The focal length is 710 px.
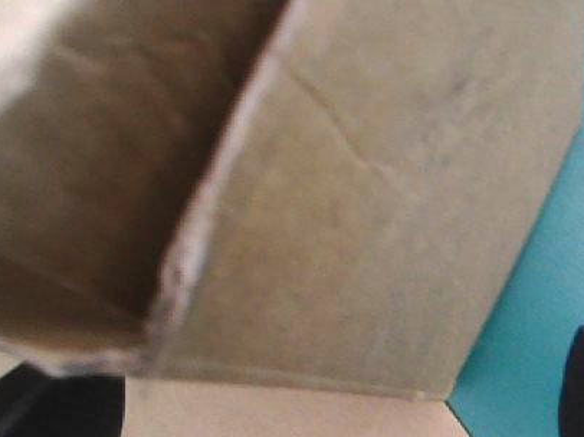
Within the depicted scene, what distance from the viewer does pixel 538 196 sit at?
215 millimetres

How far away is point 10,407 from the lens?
0.300ft

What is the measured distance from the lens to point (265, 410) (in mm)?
261

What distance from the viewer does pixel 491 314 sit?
0.764 ft

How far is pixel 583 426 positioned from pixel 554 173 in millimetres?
127

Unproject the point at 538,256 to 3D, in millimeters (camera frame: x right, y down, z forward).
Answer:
(81, 13, 230)

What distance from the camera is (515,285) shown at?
0.762 feet

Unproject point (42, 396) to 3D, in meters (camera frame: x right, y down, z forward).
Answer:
(-0.032, 0.023, 0.096)

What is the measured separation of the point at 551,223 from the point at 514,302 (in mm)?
29

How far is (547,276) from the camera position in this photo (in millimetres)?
228

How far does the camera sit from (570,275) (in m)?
0.226

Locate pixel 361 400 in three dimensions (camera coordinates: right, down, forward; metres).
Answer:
(0.024, 0.063, 0.248)

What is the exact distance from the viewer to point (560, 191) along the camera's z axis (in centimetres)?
23.0

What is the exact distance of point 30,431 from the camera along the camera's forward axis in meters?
0.093

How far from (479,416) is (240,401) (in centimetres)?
8.6
